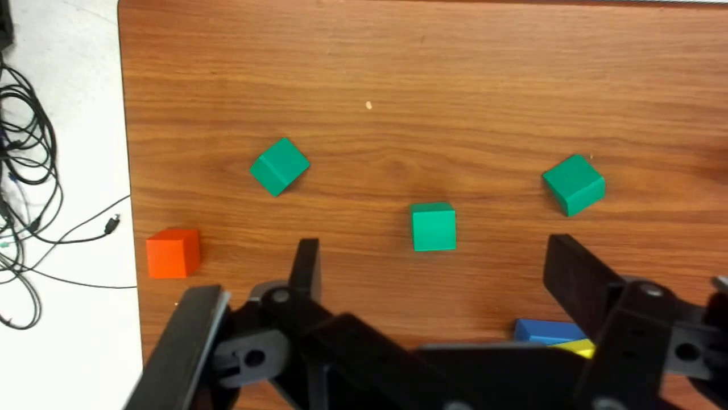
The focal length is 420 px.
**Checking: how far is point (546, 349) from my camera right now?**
9.7 centimetres.

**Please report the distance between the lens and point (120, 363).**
126.3 centimetres.

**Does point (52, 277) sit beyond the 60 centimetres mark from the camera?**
Yes.

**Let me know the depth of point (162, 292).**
35.9 centimetres.

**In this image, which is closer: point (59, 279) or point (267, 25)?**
Point (267, 25).

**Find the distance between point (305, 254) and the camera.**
13.8 centimetres.

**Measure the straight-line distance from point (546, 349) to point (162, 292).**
34.1 centimetres.

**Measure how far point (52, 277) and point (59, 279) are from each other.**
2.0 centimetres.

